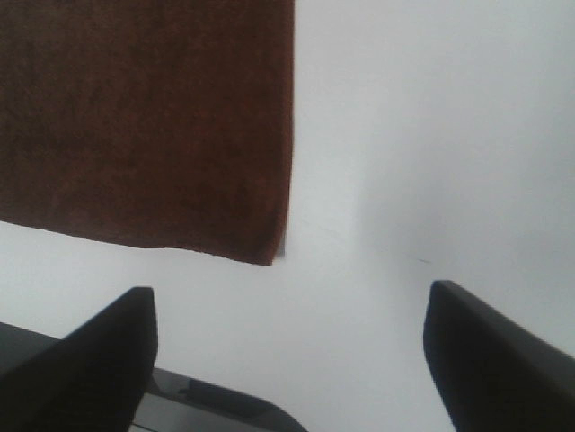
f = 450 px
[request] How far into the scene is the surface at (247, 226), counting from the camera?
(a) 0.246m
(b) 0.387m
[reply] (a) 0.246m
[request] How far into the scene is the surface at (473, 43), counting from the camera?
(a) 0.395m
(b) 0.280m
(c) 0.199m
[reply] (c) 0.199m
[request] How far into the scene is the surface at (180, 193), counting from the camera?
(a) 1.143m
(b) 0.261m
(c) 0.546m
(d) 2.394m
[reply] (b) 0.261m
